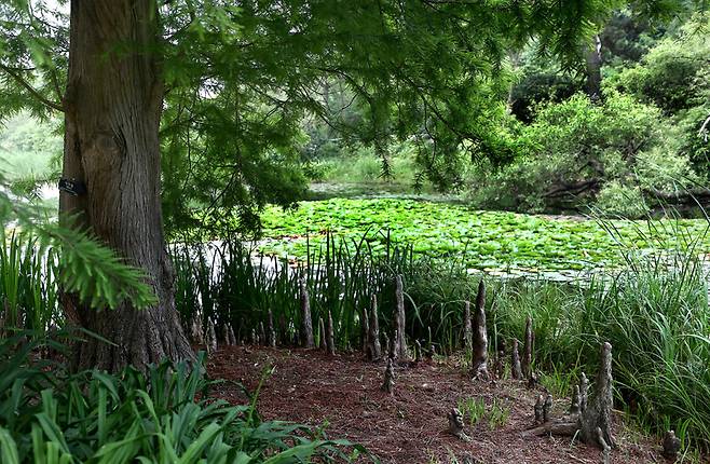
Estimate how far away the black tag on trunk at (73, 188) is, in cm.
225.8
